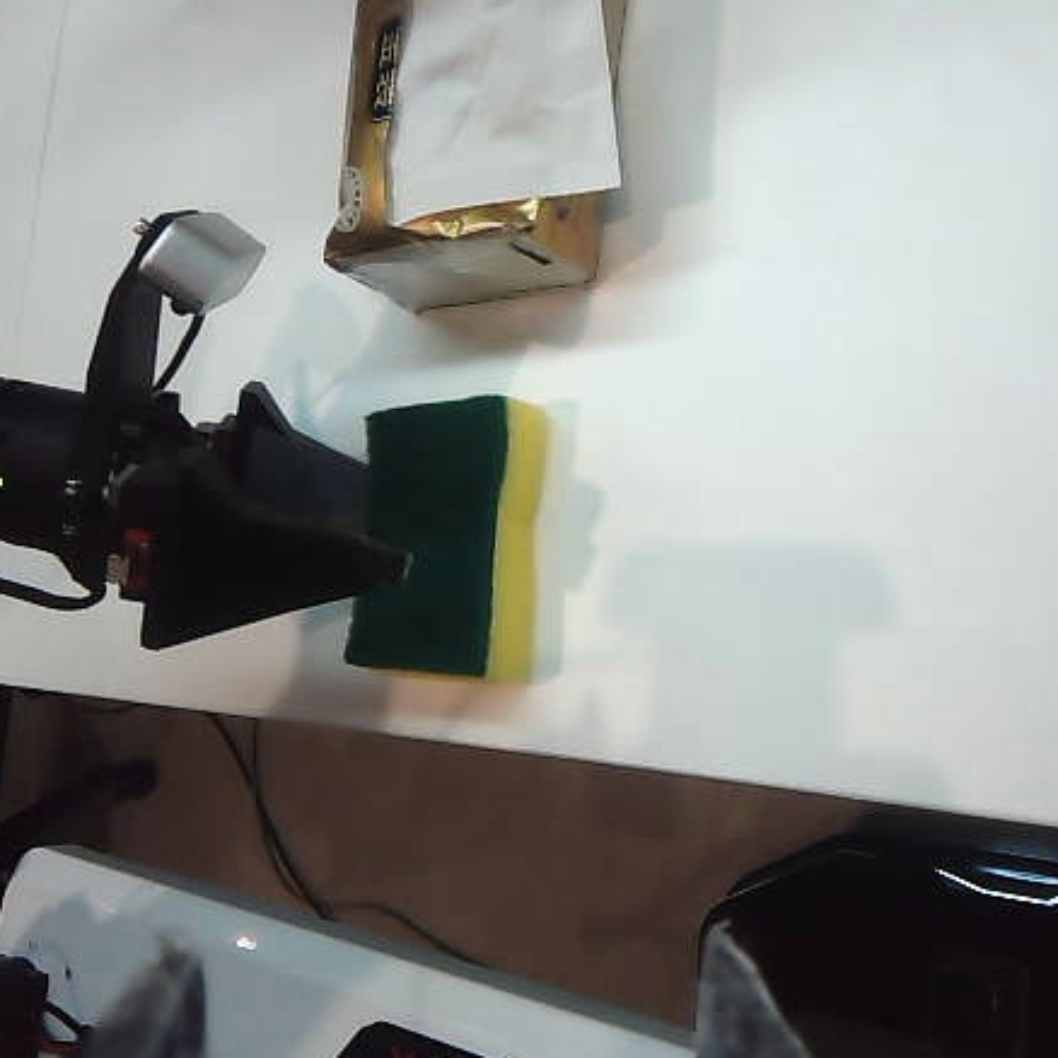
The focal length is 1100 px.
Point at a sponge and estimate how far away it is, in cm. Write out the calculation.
Location: (457, 467)
Opposite edges: (438, 673), (464, 399)
Apparent size = √((464 - 438)² + (673 - 399)²) = 275 px
Actual size ≈ 10.1 cm
Depth = focal length · actual size / apparent size = 1100 · 10.1 / 275 = 40.4 cm
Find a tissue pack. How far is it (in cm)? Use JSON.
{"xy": [527, 245], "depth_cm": 38.4}
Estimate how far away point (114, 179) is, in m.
0.649
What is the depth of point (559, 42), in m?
0.373
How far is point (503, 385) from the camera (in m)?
0.436
